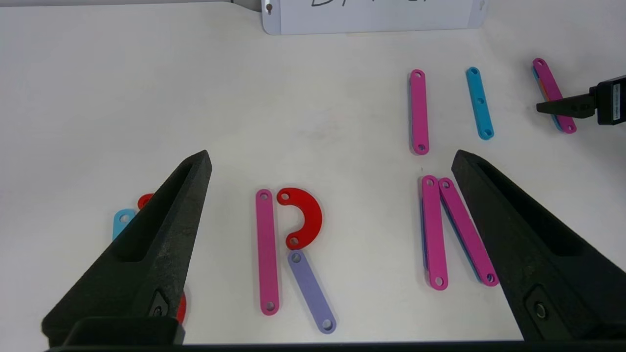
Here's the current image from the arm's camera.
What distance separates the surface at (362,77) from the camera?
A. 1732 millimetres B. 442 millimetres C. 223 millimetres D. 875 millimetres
B

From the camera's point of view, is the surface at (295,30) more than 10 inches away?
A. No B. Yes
B

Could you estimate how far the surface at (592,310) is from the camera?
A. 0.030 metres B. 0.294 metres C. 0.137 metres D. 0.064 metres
D

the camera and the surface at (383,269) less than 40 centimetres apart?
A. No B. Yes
B

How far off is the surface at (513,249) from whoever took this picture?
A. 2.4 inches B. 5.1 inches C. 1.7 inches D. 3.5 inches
D

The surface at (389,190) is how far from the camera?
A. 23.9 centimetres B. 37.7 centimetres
B

